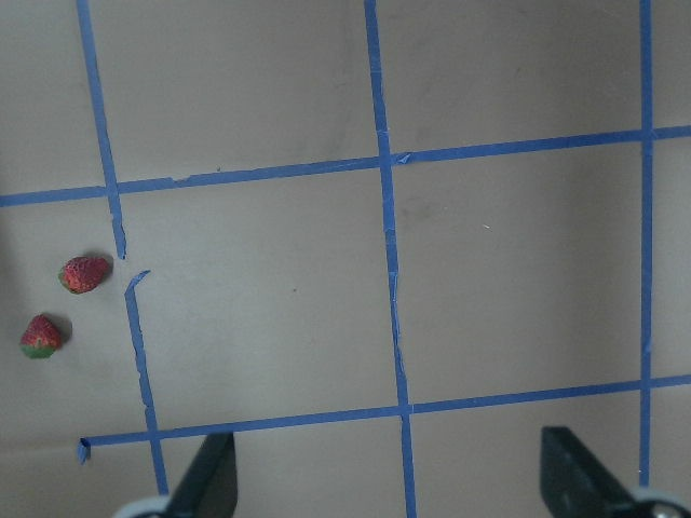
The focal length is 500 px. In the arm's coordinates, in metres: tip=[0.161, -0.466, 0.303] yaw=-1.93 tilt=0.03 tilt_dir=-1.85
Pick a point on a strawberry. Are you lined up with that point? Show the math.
Strawberry: pixel (80, 275)
Spot straight below the gripper: (355, 289)
Gap right in the picture ≈ -0.237 m
Gap up in the picture ≈ 0.024 m
Picture right, in the arm's axes = (cos(yaw), sin(yaw)) = (cos(-1.93), sin(-1.93)) = (-0.352, -0.936)
Picture up, in the arm's axes = (-sin(yaw), cos(yaw)) = (0.936, -0.352)
Move = gap right * picture right + gap up * picture up = -0.237 * (-0.352, -0.936) + 0.024 * (0.936, -0.352) = (0.106, 0.213) m
New position = tip + move = (0.161, -0.466) + (0.106, 0.213) = (0.267, -0.253) m
Distance to move = sqrt(0.106^2 + 0.213^2) = 0.238 m
Lined up (within 0.02 m)? 0.238 >= 0.02, so no
